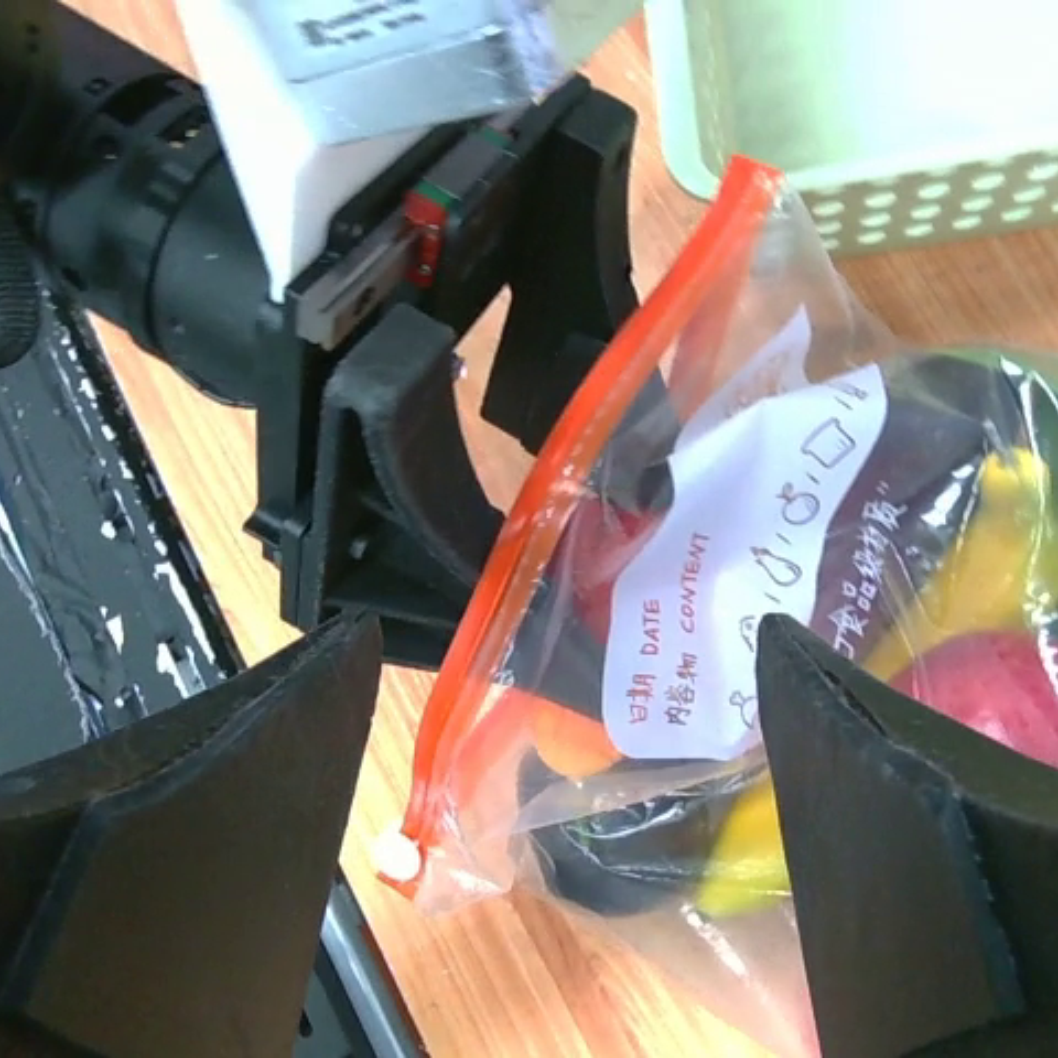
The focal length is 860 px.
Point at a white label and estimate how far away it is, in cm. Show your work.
Location: (772, 452)
Edge pixels: (666, 514), (816, 577)
Span in pixels = √((816 - 666)² + (577 - 514)²) = 163 px
Actual span ≈ 3.9 cm
Distance = focal length · actual span / span in pixels = 860 · 3.9 / 163 = 20.6 cm
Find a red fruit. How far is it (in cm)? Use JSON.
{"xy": [1021, 688], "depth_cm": 20.0}
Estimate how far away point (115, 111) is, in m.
0.166
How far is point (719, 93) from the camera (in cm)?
31.0
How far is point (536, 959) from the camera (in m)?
0.311
